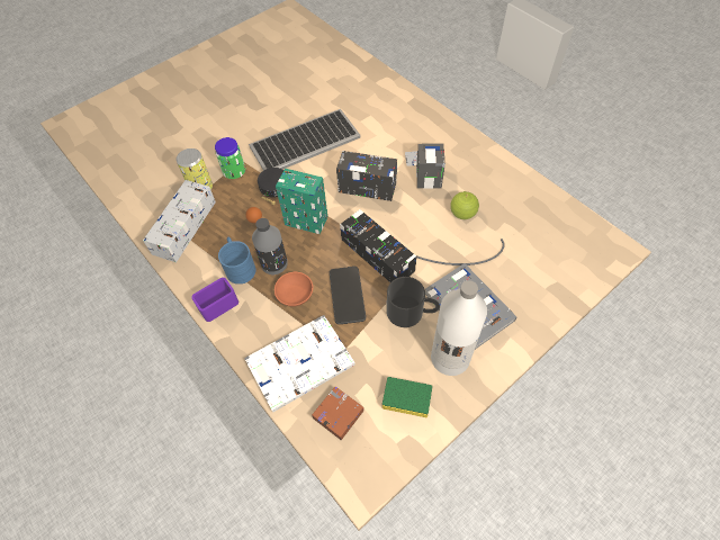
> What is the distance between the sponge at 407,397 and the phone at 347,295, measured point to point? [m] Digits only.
0.30
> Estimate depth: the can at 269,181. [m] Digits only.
1.49
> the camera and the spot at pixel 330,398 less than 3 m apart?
yes
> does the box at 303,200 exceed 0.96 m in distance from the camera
yes
